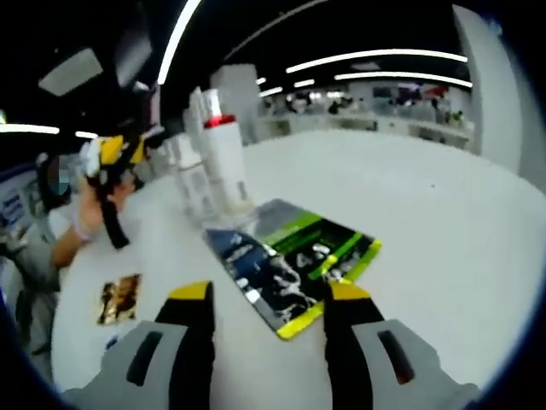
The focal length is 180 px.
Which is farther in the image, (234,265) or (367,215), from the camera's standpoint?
(367,215)

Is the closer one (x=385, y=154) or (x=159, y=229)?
(x=159, y=229)

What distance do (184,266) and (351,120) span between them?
8.946 ft

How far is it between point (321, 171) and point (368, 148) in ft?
0.81

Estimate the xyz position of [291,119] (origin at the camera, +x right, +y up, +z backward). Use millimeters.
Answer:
(358, 1474, -2881)

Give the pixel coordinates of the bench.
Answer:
(444,222)

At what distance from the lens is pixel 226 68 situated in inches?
142.37

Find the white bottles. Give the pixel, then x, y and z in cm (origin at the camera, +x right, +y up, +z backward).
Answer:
(224, 167), at (-5.8, 4.6, -22.1)

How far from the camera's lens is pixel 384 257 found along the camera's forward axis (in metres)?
0.13

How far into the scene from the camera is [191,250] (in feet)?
0.62

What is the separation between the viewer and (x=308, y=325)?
0.10 m

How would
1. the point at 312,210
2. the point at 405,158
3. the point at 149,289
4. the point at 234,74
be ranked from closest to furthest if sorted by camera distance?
the point at 149,289 → the point at 312,210 → the point at 405,158 → the point at 234,74

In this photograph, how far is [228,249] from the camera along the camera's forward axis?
0.18 m

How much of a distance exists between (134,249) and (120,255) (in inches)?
1.12

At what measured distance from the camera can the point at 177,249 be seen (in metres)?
0.19

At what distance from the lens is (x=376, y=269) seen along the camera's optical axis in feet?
0.41

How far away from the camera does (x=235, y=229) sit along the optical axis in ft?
0.69

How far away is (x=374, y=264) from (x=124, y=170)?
34.7 centimetres

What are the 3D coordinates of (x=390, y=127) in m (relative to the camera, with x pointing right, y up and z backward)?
(1.411, 0.906, -1.659)
